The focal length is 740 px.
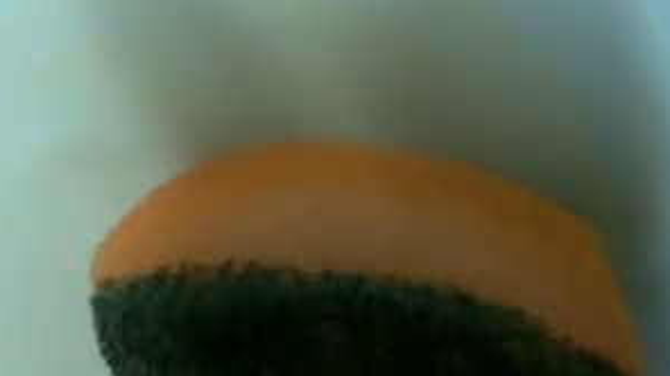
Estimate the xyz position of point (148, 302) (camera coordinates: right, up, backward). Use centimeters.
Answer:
(-1.8, -1.1, -7.0)

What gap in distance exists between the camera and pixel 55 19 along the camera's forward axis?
0.081 m

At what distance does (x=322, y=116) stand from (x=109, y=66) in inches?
1.03

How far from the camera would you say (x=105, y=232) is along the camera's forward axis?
0.283 feet

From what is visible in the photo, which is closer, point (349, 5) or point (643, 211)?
point (349, 5)

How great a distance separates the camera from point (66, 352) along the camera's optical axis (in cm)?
8.8

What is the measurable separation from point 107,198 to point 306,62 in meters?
0.029

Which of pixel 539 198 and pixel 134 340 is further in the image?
pixel 539 198

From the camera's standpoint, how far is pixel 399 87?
0.096 metres

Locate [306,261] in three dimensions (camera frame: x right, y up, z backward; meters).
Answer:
(-0.003, -0.007, -0.069)

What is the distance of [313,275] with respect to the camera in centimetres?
6.7

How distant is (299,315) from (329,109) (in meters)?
0.035

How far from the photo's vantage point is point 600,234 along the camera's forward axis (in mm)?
114

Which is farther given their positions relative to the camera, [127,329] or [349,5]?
[349,5]

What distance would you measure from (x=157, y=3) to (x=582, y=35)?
0.057m

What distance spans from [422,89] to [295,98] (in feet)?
0.056

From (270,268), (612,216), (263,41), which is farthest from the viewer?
(612,216)

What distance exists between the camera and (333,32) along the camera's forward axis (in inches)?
3.61

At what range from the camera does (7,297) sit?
85mm

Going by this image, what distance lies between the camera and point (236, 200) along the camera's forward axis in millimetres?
79

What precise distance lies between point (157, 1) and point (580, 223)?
0.069 metres

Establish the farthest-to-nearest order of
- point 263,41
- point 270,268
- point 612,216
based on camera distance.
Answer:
1. point 612,216
2. point 263,41
3. point 270,268

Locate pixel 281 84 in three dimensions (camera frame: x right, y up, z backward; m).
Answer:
(-0.007, 0.012, -0.091)
